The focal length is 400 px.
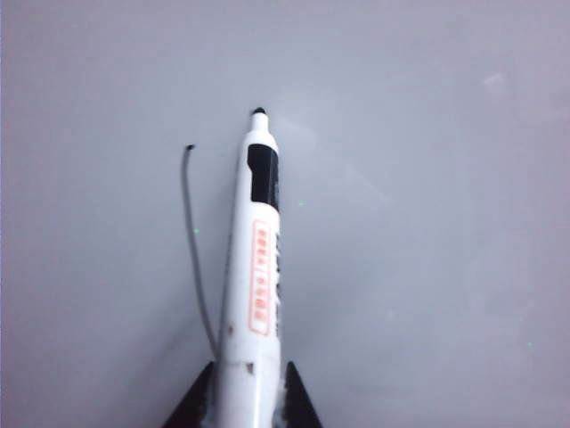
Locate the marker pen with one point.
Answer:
[254,285]

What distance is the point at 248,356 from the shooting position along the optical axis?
0.111 meters

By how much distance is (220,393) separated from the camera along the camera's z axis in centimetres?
7.7

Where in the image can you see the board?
[427, 222]
